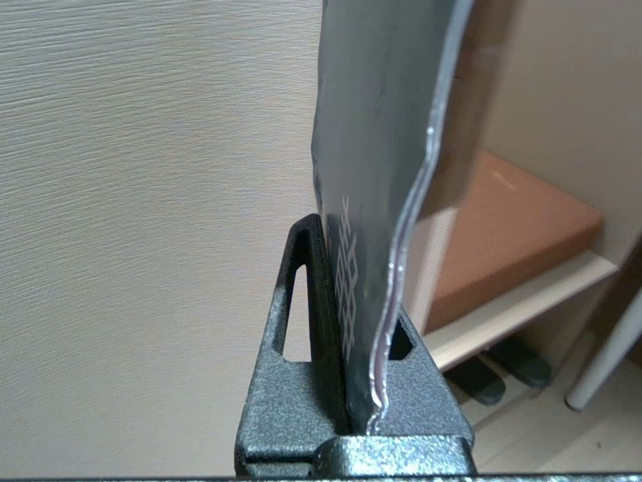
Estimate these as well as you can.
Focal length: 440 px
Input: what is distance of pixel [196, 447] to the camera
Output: 249 millimetres
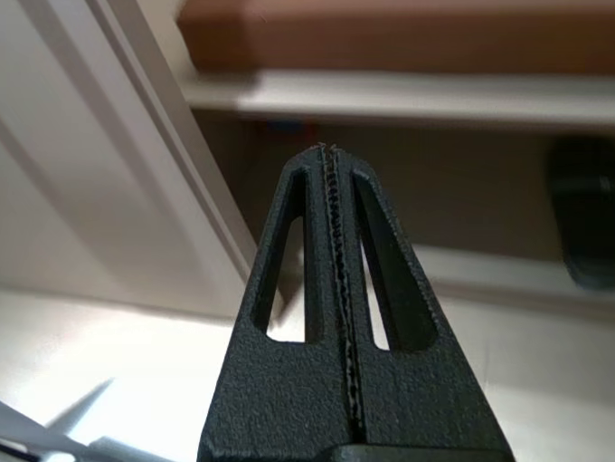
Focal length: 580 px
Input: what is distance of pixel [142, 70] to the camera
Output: 561 millimetres
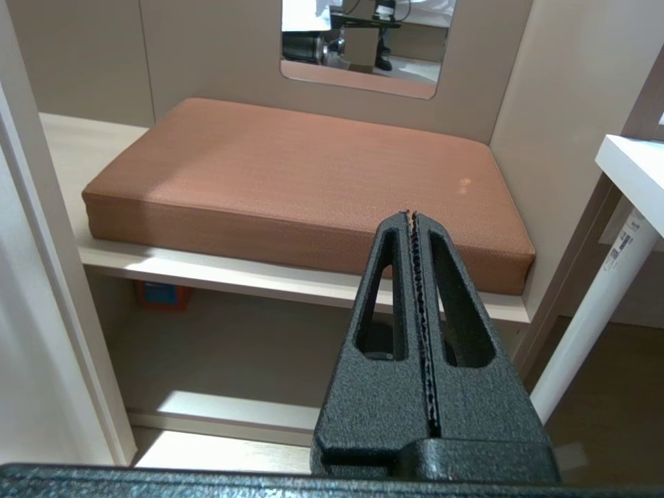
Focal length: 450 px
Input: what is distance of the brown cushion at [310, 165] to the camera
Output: 793 millimetres
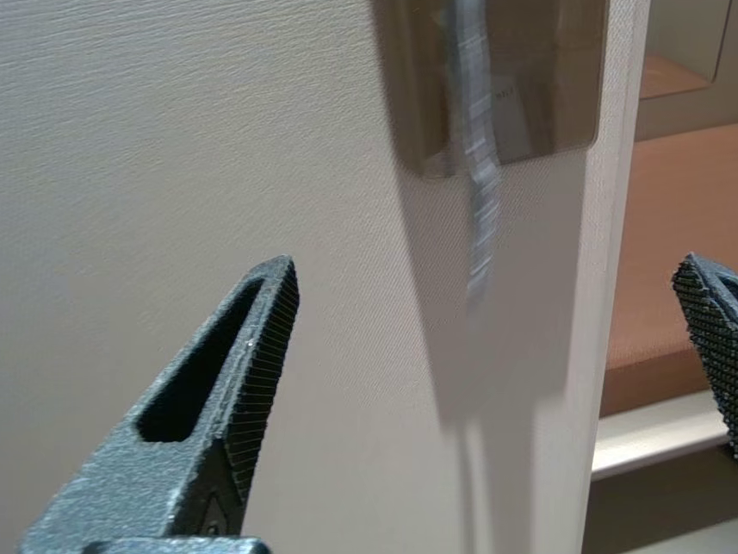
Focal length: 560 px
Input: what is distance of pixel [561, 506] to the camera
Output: 393 millimetres
